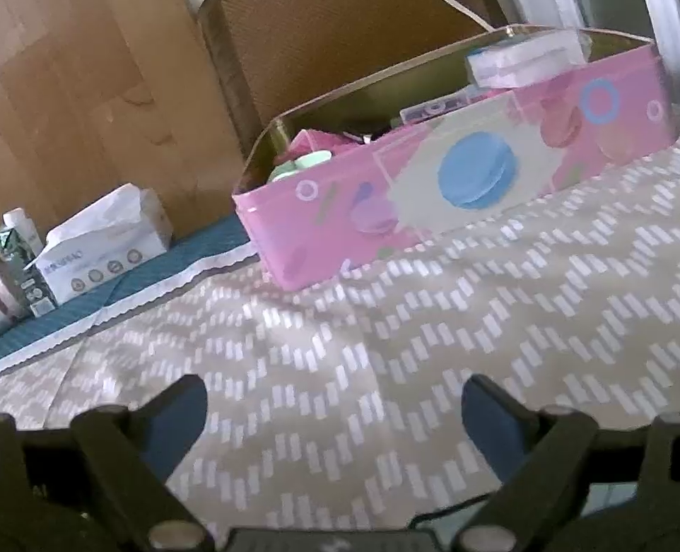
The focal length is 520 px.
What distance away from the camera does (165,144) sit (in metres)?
0.610

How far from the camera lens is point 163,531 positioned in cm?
5.6

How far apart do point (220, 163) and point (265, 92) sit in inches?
4.22

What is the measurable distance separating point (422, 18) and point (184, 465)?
0.561 m

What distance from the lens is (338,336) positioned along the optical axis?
252mm

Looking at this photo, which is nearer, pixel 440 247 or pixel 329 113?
pixel 440 247

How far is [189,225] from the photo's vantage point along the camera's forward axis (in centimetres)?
64.9

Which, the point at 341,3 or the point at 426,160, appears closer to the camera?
the point at 426,160

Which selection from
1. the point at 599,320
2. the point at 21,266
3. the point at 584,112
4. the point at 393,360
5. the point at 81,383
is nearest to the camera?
the point at 599,320

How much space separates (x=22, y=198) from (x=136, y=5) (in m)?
0.295

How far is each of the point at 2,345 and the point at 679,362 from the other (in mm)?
624

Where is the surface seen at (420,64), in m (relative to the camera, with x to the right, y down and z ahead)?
(0.091, -0.234, 0.537)

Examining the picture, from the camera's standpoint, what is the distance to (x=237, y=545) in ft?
0.179

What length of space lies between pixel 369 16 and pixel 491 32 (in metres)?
0.149

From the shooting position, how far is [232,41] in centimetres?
56.5

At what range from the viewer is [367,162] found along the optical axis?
283mm

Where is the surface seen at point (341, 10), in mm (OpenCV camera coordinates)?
(2, -316, 560)

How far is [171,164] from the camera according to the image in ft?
2.036

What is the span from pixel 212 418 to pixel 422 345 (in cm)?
10.4

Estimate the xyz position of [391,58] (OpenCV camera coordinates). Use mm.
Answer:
(62, -262, 584)

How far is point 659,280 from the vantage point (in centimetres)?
19.0

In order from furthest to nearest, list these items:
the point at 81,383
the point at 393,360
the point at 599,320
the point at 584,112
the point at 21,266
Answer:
the point at 21,266
the point at 81,383
the point at 584,112
the point at 393,360
the point at 599,320
